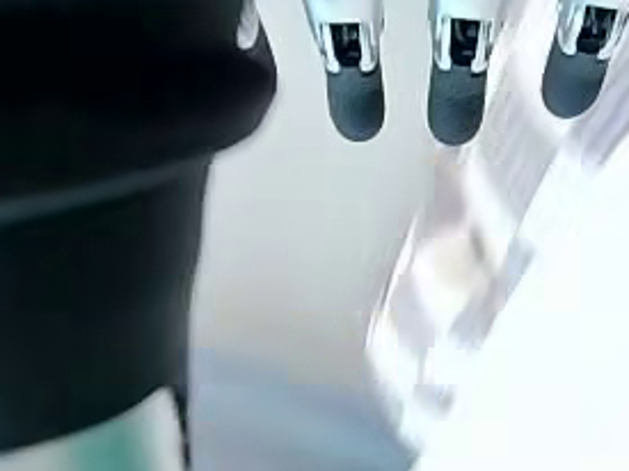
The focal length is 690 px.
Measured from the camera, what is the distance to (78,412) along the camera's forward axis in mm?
64

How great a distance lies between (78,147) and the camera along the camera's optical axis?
5.3 centimetres

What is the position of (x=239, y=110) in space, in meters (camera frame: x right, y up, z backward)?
(-0.006, 0.010, -0.060)

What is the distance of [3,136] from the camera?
5.2cm

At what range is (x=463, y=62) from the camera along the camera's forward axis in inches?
6.92

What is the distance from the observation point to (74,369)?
0.062 m

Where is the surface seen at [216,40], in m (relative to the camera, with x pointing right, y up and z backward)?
(-0.007, 0.015, -0.058)

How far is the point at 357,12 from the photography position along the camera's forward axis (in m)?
0.157

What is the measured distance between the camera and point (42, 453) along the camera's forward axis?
0.209 feet

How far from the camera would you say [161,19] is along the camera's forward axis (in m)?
0.055

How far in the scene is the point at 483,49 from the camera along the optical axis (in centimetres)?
17.1

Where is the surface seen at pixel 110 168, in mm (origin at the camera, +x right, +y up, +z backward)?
(-15, 5, -55)
